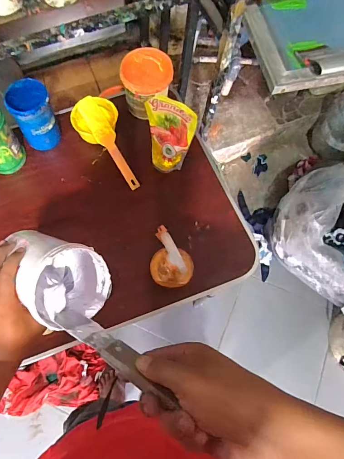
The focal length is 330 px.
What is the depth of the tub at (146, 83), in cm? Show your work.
Endpoints: (146, 47), (146, 120)
Physical size ≈ 18.7 cm
Apparent size = 120 − 47 = 73 px
Distance = focal length × physical size / apparent size = 330 × 18.7 / 73 = 84.5 cm
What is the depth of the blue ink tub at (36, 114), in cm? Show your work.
Endpoints: (19, 79), (46, 151)
Physical size ≈ 19.0 cm
Apparent size = √((46 − 19)² + (151 − 79)²) = 77 px
Distance = focal length × physical size / apparent size = 330 × 19.0 / 77 = 81.4 cm
